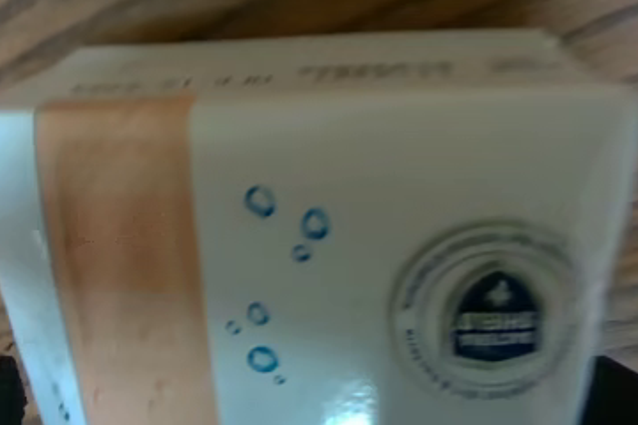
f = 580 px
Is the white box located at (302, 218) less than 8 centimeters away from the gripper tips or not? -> yes
